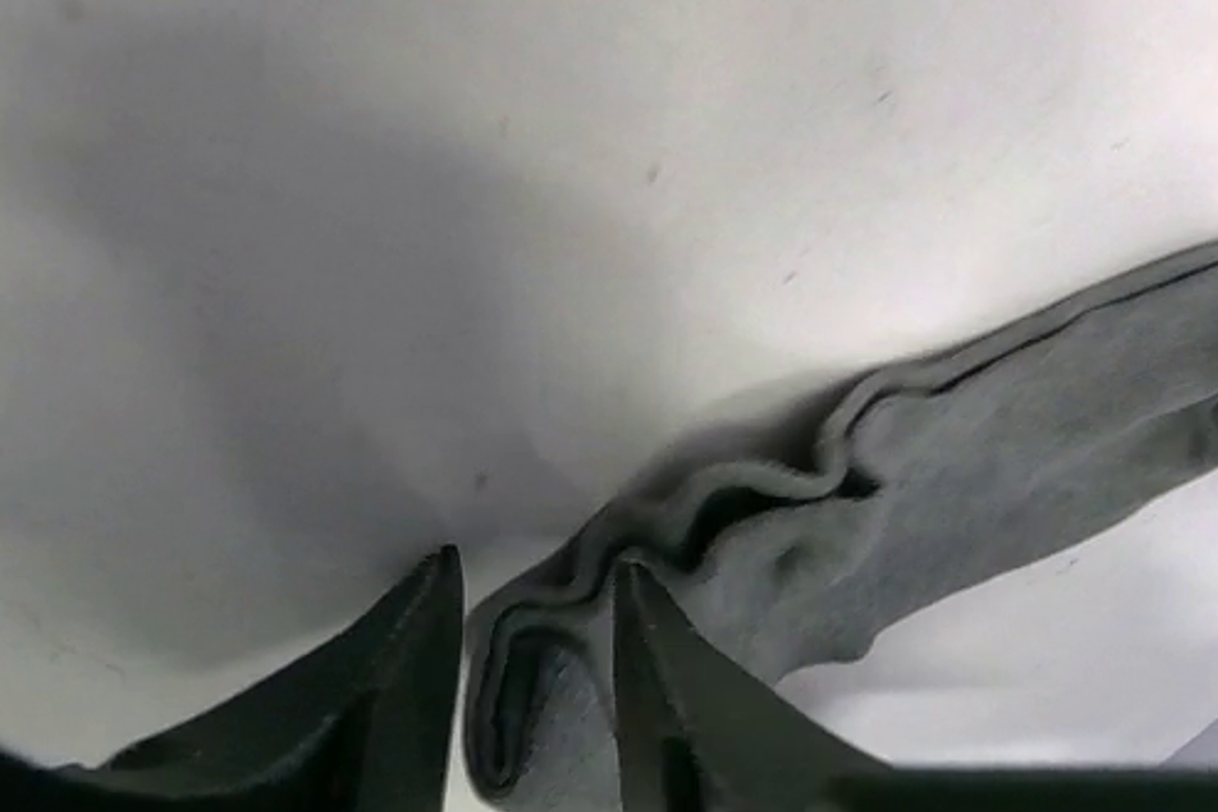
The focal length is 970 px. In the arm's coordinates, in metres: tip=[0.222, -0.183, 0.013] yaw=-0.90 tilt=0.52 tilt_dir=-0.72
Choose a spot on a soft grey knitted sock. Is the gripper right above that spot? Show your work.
Soft grey knitted sock: pixel (997, 451)
Spot straight below the gripper: (512, 540)
Gap right in the image ≈ 0.102 m
Gap up in the image ≈ -0.017 m (measured in the arm's xy plane; from this camera angle, the point appears above the landing spot)
Image right, in the arm's axes = (cos(yaw), sin(yaw)) = (cos(-0.90), sin(-0.90)) = (0.622, -0.783)
Image up, in the arm's axes = (-sin(yaw), cos(yaw)) = (0.783, 0.622)
Move = gap right × image right + gap up × image up = 0.102 × (0.622, -0.783) + (-0.017) × (0.783, 0.622) = (0.050, -0.090) m
New position = tip + move = (0.222, -0.183) + (0.050, -0.090) = (0.272, -0.273) m
Distance to move = √(0.050² + (-0.090)²) = 0.103 m
Lined up (within 0.02 m)? 0.103 ≥ 0.02, so no
